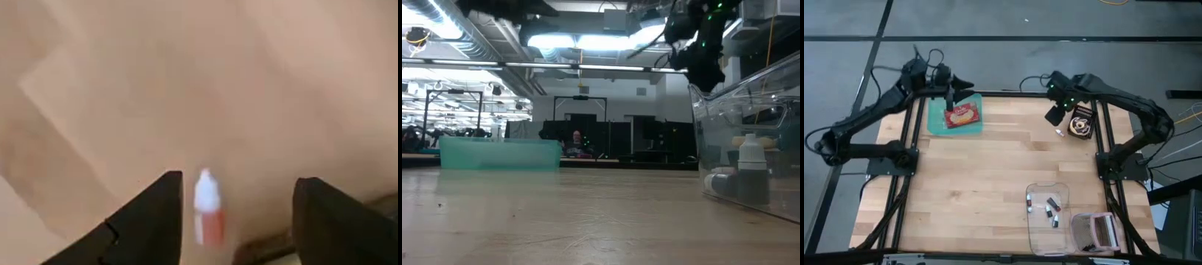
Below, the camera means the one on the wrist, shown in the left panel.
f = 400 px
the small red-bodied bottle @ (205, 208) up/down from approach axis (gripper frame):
9.5 centimetres down.
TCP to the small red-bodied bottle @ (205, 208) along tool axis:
13.6 centimetres.
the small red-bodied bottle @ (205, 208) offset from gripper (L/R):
0.9 centimetres to the left.
